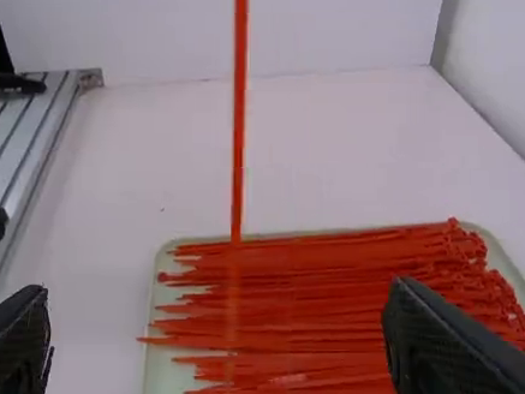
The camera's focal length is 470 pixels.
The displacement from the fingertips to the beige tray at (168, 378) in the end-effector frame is 4.3 cm to the left, 29.6 cm down and 20.4 cm forward.
